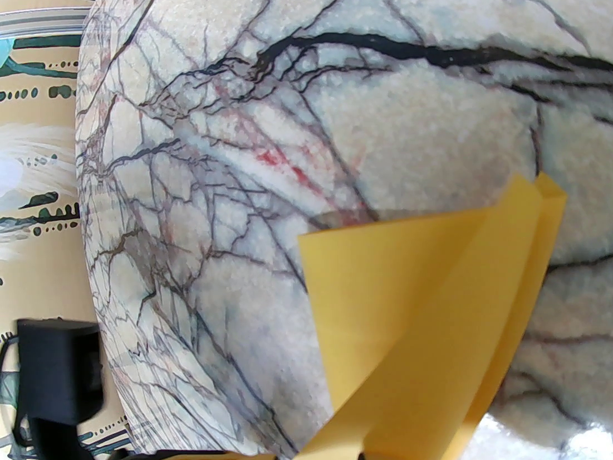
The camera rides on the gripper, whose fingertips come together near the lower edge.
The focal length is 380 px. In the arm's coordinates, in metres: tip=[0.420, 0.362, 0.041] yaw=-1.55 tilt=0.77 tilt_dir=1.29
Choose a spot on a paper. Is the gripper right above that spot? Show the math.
Paper: at (399, 402)
Going straight down, the gripper lands at: (341, 431)
Offset right in the image ≈ 0.012 m
Offset up in the image ≈ 0.011 m
Image right, in the arm's axes = (cos(yaw), sin(yaw)) = (cos(-1.55), sin(-1.55)) = (0.021, -1.000)
Image up, in the arm's axes = (-sin(yaw), cos(yaw)) = (1.000, 0.021)
Move = offset right × image right + offset up × image up = 0.012 × (0.021, -1.000) + 0.011 × (1.000, 0.021) = (0.011, -0.012) m
Target = tip + move = (0.420, 0.362) + (0.011, -0.012) = (0.431, 0.350) m
Length of the move = √(0.011² + (-0.012)²) = 0.016 m
Lined up (within 0.02 m)? 0.016 < 0.02, so yes
